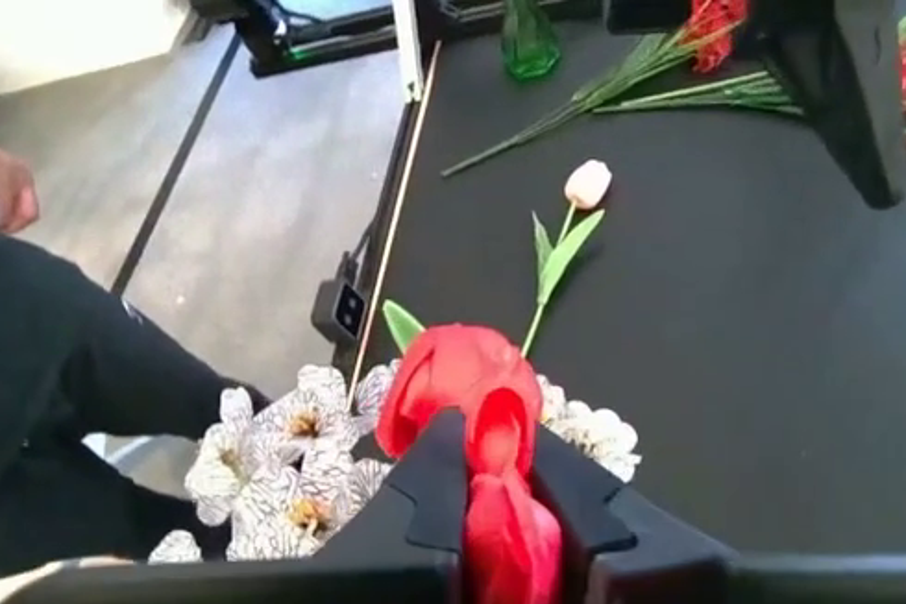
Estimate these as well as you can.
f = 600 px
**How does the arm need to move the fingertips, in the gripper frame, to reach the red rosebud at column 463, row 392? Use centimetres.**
left by 0.7 cm / up by 0.9 cm / back by 0.2 cm

